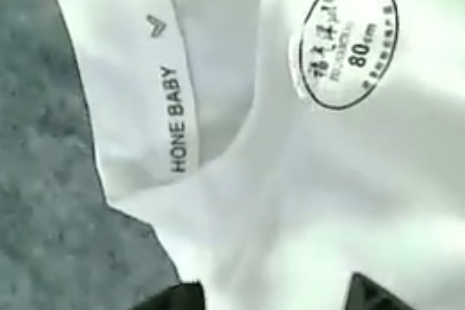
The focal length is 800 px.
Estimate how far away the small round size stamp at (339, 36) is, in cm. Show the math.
True span: about 2.3 cm
Edge pixels: (305, 19), (391, 62)
Span in the image = sqrt((391 - 305)^2 + (62 - 19)^2) = 96 px
Distance = focal length * true span / span in the image = 800 * 2.3 / 96 = 19.2 cm
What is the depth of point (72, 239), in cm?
21.2
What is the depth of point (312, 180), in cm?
20.2
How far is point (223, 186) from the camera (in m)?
0.196
